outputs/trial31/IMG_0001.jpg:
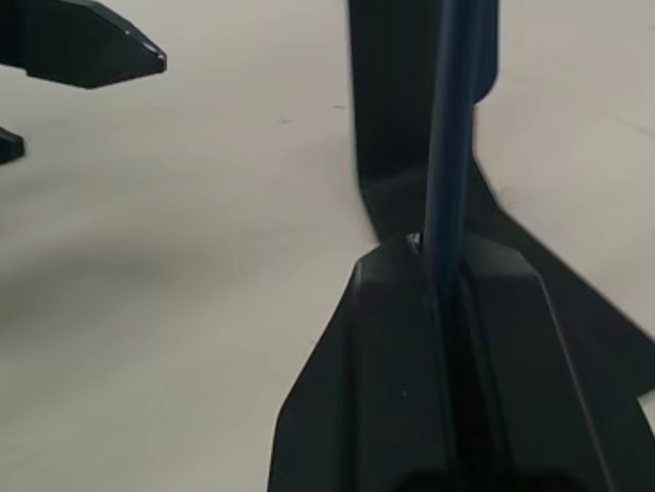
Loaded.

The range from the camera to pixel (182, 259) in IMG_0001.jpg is 10.1 inches.
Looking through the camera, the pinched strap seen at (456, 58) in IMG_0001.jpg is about 2.8 inches away.
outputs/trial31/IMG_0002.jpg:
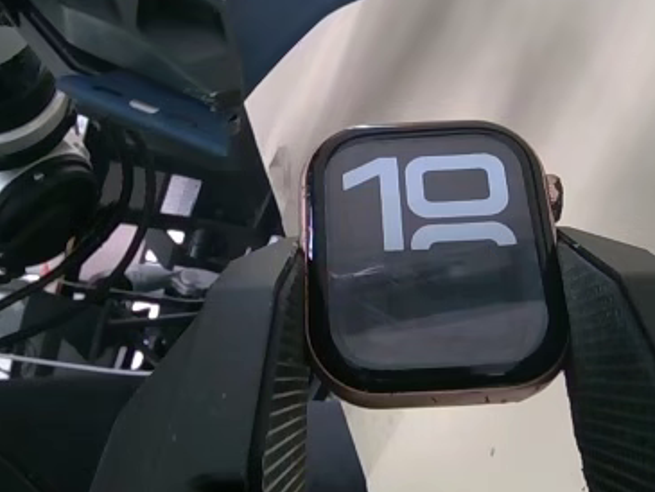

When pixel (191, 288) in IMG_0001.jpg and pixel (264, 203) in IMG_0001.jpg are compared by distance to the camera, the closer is pixel (191, 288) in IMG_0001.jpg.
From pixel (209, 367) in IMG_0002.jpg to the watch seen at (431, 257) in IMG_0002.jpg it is 1.4 inches.
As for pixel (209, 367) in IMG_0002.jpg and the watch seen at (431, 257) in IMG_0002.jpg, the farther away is the watch seen at (431, 257) in IMG_0002.jpg.
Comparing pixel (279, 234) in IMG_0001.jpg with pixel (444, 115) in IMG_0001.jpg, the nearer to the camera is pixel (444, 115) in IMG_0001.jpg.
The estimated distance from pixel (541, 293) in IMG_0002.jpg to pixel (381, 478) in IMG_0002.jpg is 6.1 inches.
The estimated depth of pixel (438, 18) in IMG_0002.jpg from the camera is 10.1 inches.
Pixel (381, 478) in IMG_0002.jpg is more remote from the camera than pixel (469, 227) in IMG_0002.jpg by 5.4 inches.
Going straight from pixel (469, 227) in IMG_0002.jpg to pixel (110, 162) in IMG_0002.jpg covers 13.1 inches.
